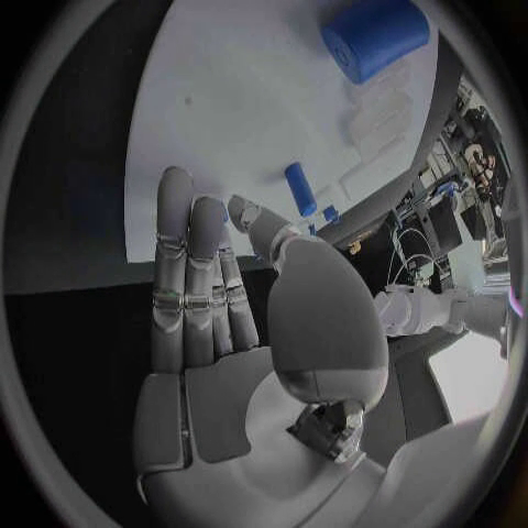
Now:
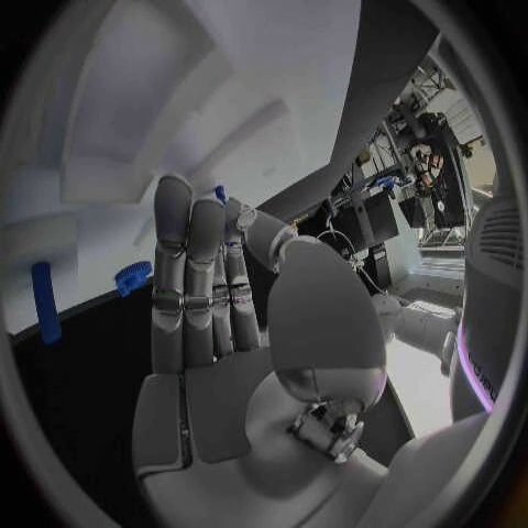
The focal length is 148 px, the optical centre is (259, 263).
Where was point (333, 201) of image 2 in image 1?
[399, 213]
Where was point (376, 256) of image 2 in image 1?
[442, 276]
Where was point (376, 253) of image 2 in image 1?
[442, 273]
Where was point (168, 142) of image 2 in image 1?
[368, 143]
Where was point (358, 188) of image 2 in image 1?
[421, 198]
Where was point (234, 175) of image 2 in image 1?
[373, 170]
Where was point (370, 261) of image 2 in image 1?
[434, 281]
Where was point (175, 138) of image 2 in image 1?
[371, 142]
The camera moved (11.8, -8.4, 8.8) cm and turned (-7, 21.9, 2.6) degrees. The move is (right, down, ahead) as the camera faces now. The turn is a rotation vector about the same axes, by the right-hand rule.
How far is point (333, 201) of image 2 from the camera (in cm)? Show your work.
Match in image 1: (399, 213)
Lens distortion: too large to triangulate
Depth by eye ≈ 97.5 cm
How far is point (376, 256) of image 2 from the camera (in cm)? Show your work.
Match in image 1: (442, 276)
Lens distortion: too large to triangulate
Depth by eye ≈ 248.6 cm
